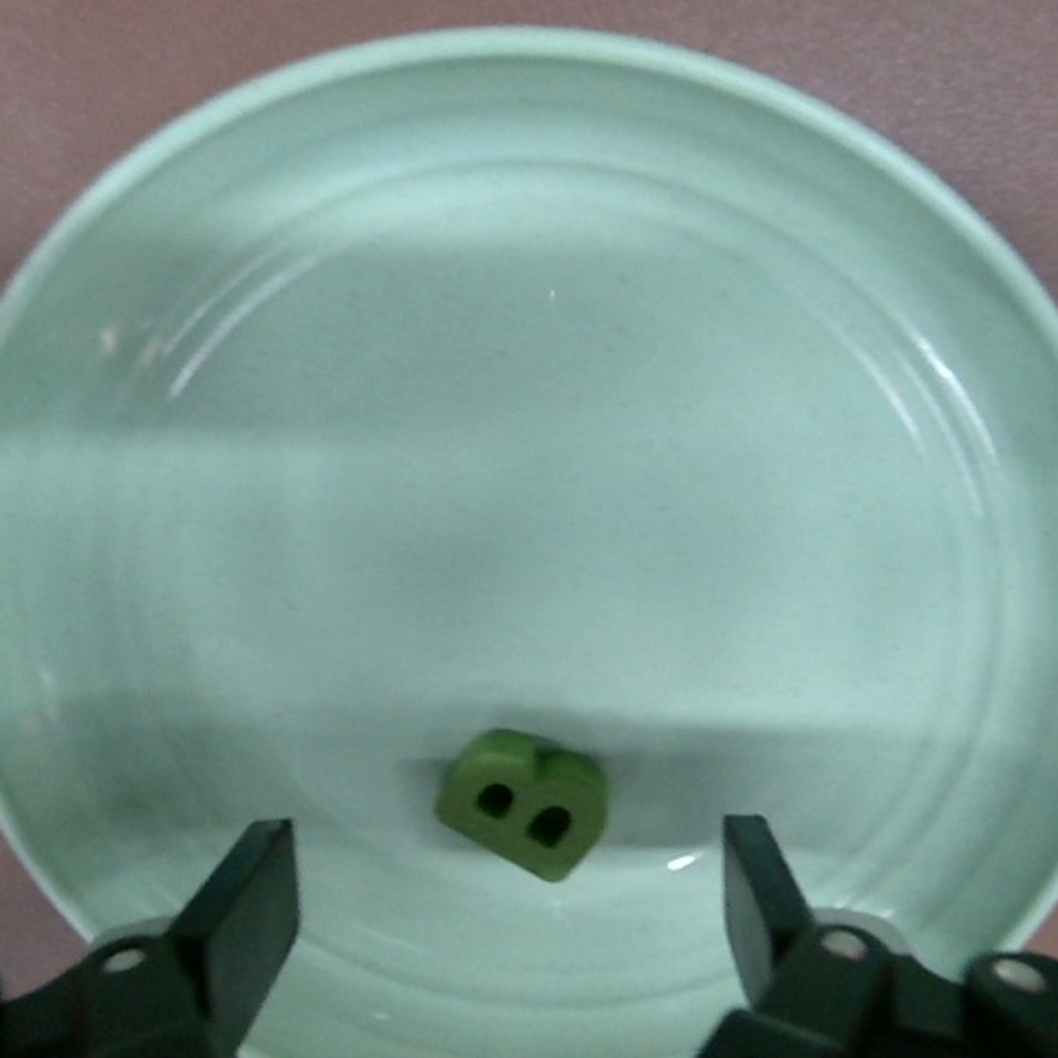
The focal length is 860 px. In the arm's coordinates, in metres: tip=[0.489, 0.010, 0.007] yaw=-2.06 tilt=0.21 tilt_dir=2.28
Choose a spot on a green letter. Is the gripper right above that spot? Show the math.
Green letter: at (523, 803)
Spot straight below the gripper: (509, 838)
Error right in the image ≈ 0.004 m
Error up in the image ≈ 0.008 m
Image right, in the arm's axes = (cos(yaw), sin(yaw)) = (cos(-2.06), sin(-2.06)) = (-0.470, -0.883)
Image up, in the arm's axes = (-sin(yaw), cos(yaw)) = (0.883, -0.470)
Move = error right * image right + error up * image up = 0.004 * (-0.470, -0.883) + 0.008 * (0.883, -0.470) = (0.005, -0.007) m
Goal = tip + move = (0.489, 0.010) + (0.005, -0.007) = (0.494, 0.003) m
Length of the move = sqrt(0.005^2 + (-0.007)^2) = 0.009 m
Lined up (within 0.02 m)? 0.009 < 0.02, so yes
